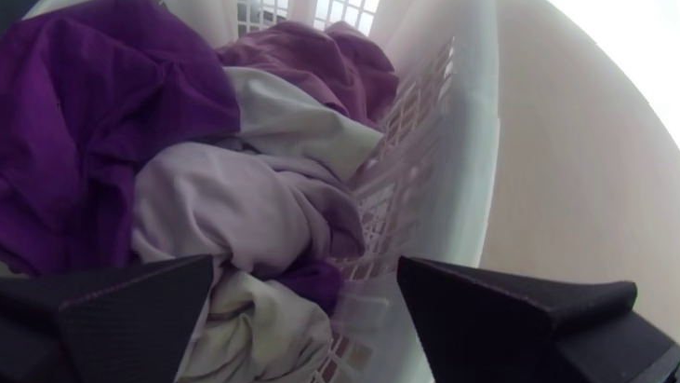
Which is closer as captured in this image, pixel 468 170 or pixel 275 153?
pixel 468 170

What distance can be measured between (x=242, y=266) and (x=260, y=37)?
27.2 centimetres

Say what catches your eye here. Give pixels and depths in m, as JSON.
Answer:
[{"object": "bunched purple garment", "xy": [93, 112], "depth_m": 0.194}, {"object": "lilac garment", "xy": [223, 205], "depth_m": 0.195}, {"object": "laundry basket", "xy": [480, 120], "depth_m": 0.174}]

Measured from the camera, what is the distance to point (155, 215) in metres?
0.19

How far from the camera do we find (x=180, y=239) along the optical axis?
0.597ft

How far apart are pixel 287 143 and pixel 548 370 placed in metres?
0.25

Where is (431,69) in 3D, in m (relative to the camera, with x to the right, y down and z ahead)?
(0.083, -0.106, 0.262)

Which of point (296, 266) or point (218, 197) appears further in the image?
point (296, 266)

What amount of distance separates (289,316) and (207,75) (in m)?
0.22

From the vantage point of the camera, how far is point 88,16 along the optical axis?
7.22 inches

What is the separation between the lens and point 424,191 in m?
0.19

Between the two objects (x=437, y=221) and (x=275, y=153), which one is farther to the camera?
(x=275, y=153)

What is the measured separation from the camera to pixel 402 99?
0.32 meters

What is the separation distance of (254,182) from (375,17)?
0.28 m

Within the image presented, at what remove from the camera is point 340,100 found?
32.5 cm

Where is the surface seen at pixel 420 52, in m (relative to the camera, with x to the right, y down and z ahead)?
(0.090, -0.147, 0.314)

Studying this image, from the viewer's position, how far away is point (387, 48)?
38.6 cm

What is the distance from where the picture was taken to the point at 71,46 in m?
0.16
